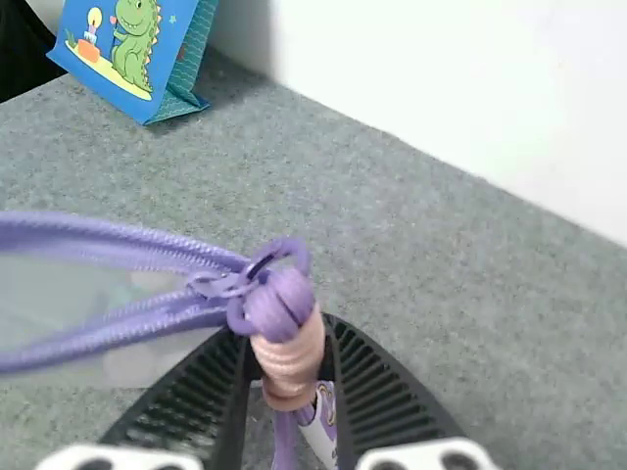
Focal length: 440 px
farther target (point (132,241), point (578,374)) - Point (578,374)
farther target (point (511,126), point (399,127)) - Point (399,127)
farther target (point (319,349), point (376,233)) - Point (376,233)
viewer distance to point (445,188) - 41.9 cm
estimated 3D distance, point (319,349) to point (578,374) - 27.4 cm
